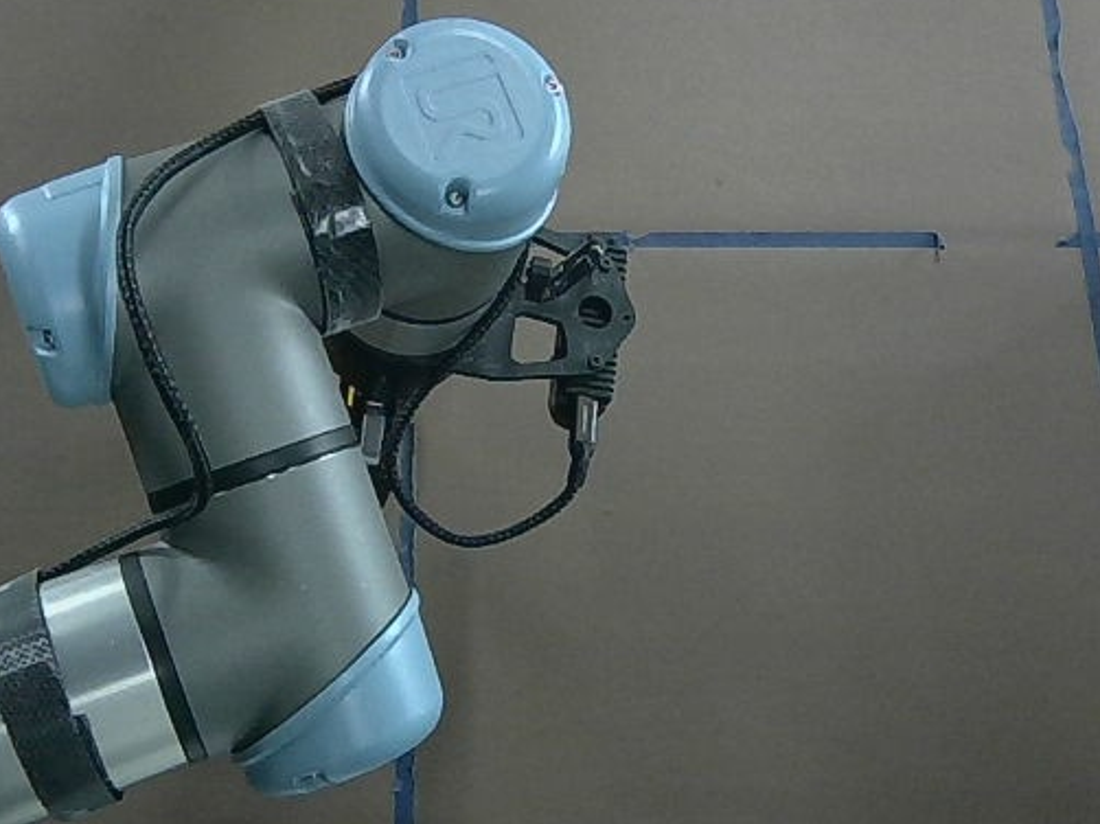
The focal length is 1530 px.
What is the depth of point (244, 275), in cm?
50.2
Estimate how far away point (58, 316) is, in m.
0.488
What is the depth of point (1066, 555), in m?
0.831
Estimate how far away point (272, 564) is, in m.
0.497
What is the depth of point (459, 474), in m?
0.852
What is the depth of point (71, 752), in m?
0.484
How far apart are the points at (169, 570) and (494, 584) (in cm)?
34.7
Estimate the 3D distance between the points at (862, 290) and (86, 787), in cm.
56.9
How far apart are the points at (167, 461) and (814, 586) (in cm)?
44.3
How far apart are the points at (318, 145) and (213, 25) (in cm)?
47.2
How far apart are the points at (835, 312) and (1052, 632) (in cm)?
21.2
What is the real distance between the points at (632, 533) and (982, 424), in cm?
21.1
